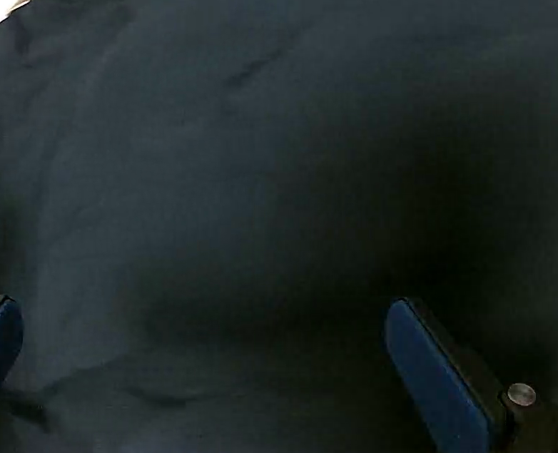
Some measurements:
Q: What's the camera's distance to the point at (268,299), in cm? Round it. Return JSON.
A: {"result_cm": 15}
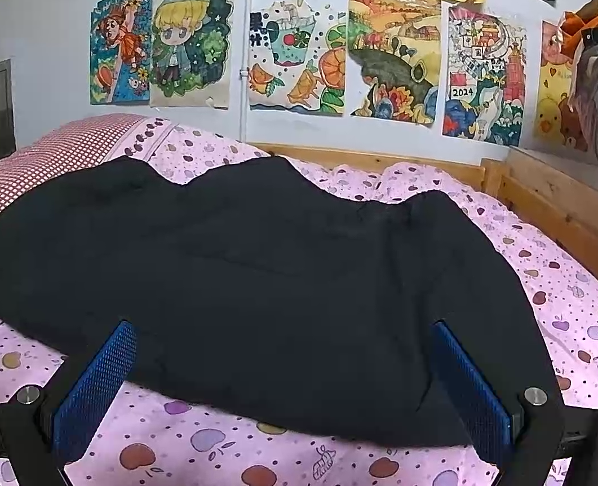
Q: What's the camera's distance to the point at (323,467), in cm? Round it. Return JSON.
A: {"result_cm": 18}
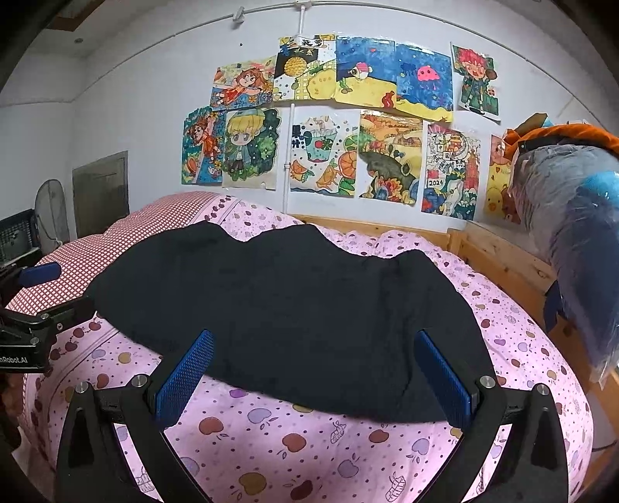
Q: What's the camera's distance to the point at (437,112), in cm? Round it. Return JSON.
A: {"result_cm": 72}
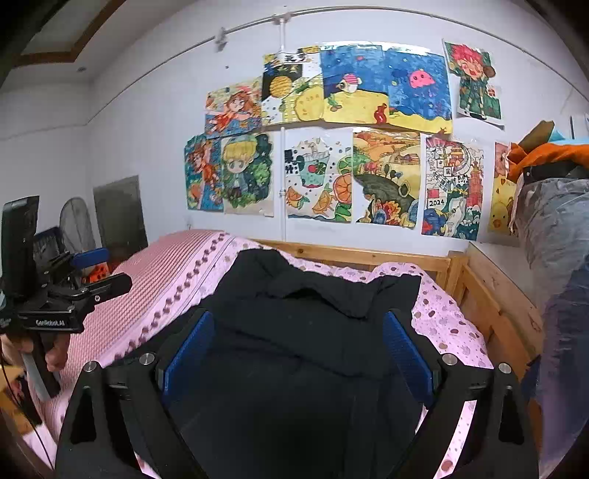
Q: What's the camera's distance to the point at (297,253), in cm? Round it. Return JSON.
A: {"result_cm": 89}
